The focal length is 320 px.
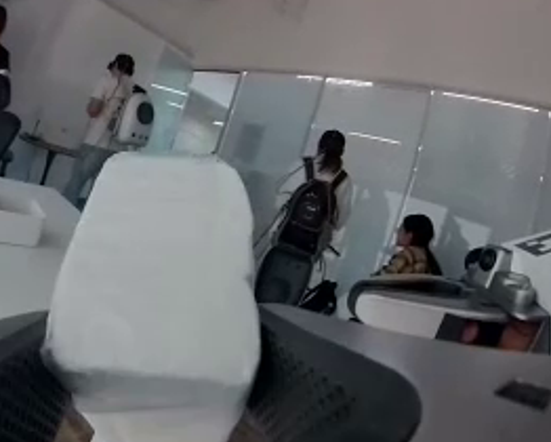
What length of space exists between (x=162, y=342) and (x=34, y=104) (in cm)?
356.6

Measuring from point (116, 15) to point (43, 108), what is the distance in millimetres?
1489

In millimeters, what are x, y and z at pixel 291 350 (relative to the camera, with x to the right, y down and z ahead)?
(5, 34, 86)

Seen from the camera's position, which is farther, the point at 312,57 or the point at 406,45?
the point at 312,57

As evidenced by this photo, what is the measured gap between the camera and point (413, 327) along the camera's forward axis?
22.9 centimetres

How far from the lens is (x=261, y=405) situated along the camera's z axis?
9.2 cm

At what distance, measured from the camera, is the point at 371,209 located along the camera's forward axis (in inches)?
121.48

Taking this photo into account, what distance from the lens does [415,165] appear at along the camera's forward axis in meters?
2.946

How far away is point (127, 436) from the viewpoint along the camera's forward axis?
0.313 ft

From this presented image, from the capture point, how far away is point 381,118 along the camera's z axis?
3.095 metres

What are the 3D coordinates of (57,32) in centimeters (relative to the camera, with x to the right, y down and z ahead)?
(-219.2, -197.8, 239.6)

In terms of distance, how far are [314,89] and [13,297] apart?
11.519 ft

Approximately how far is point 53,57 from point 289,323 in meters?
3.682

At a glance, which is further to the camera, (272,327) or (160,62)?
(160,62)

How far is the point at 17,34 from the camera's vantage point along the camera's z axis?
2055 millimetres

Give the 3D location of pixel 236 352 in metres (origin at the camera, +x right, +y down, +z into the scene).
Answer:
(-0.008, 0.033, 0.081)

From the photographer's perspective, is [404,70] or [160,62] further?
[160,62]

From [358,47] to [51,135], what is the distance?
11.347 ft

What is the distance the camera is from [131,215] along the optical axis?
90 millimetres

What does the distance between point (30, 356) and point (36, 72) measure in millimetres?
3590

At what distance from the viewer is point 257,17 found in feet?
11.998

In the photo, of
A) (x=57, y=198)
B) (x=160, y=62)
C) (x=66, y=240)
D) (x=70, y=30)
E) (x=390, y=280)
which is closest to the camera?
(x=390, y=280)

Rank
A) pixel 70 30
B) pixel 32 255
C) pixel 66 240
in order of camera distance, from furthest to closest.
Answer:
pixel 70 30 → pixel 66 240 → pixel 32 255
